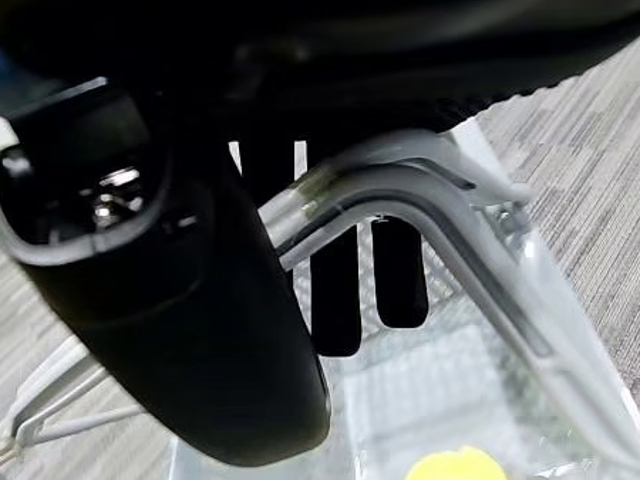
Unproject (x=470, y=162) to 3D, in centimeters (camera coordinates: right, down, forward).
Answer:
(2.9, -1.5, 8.5)

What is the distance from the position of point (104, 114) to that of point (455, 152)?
0.197ft

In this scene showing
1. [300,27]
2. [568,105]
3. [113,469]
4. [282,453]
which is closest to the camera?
[300,27]

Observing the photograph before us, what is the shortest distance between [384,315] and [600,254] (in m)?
0.78

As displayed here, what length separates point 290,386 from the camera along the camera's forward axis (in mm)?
70

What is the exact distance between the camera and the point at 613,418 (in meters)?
0.09

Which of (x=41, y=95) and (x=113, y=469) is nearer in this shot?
(x=41, y=95)

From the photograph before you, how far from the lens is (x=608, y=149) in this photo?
36.80 inches

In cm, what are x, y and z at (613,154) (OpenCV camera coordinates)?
(59.3, -17.2, 91.8)

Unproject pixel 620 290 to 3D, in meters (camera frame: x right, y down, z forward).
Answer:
(0.476, 0.082, 0.704)

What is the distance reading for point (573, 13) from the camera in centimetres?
5.5

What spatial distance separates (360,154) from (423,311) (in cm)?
6.7

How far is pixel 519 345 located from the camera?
0.09m

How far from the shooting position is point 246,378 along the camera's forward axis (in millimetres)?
65

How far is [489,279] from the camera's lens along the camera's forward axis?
8.3 centimetres

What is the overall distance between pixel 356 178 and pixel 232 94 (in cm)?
3.1

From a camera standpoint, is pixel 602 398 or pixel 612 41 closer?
pixel 612 41

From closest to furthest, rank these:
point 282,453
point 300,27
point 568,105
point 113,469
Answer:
1. point 300,27
2. point 282,453
3. point 113,469
4. point 568,105

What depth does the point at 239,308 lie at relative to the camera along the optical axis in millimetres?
59

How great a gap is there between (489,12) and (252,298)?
0.04 metres

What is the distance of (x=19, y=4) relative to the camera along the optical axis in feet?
0.15

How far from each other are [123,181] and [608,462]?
0.12 meters

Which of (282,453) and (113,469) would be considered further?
(113,469)
